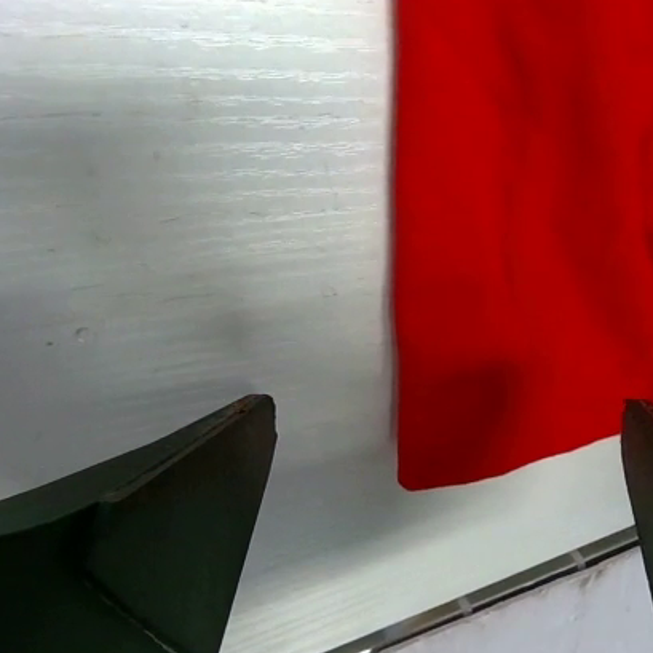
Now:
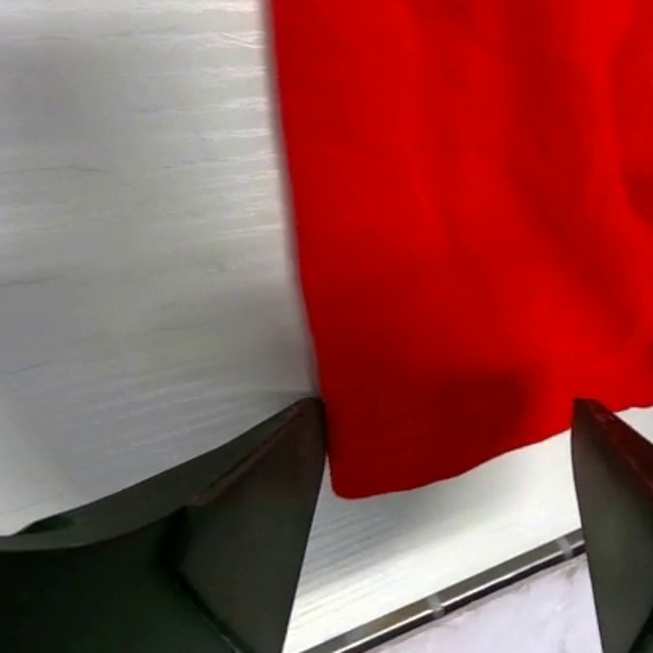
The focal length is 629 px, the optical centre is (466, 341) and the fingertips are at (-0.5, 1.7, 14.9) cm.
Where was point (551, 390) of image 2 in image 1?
[578, 405]
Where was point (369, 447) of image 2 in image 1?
[433, 443]
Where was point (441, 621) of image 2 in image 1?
[470, 619]
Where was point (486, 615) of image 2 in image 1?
[509, 617]
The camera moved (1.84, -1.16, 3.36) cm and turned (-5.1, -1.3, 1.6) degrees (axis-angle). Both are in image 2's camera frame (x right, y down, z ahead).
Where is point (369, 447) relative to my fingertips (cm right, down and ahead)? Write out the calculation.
Match in image 1: (433, 443)
Lens distortion: small
Corrected for the turn = (433, 443) rotated by (5.1, 1.3, -1.6) degrees = (450, 387)
Disparity in x = 450 - 369 = 81 px
Pixels from centre = 450 - 466 = -16 px
Depth = (focal length * move right - pixels from centre * move ahead) / disparity = (629 * 1.84 - (-16) * 3.36) / 81 = (1157.36 - (-53.76)) / 81 = 1211.12 / 81 = 15.0 cm
Right of the camera = (x - centre x) * depth / focal length = (369 - 466) * 15.0 / 629 = -2.3 cm
Down from the camera = (y - centre y) * depth / focal length = (447 - 341) * 15.0 / 629 = 2.5 cm
From the fingertips = (right, down, depth) - fingertips = (-2.3, 2.5, 15.0) - (-0.5, 1.7, 14.9) = (-1.8, 0.8, 0.1) cm
Between the fingers? yes
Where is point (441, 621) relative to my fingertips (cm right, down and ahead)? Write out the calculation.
Match in image 1: (470, 619)
Lens distortion: small
Corrected for the turn = (470, 619) rotated by (5.1, 1.3, -1.6) degrees = (491, 554)
Disparity in y = 554 - 621 = -67 px
Pixels from centre = 554 - 341 = 213 px
Depth = (focal length * move down - pixels from centre * move ahead) / disparity = (629 * (-1.16) - 213 * 3.36) / (-67) = (-729.64 - 715.68) / (-67) = -1445.32 / (-67) = 21.6 cm
Right of the camera = (x - centre x) * depth / focal length = (441 - 466) * 21.6 / 629 = -0.9 cm
Down from the camera = (y - centre y) * depth / focal length = (621 - 341) * 21.6 / 629 = 9.6 cm
From the fingertips = (right, down, depth) - fingertips = (-0.9, 9.6, 21.6) - (-0.5, 1.7, 14.9) = (-0.4, 7.9, 6.7) cm
Between the fingers? no
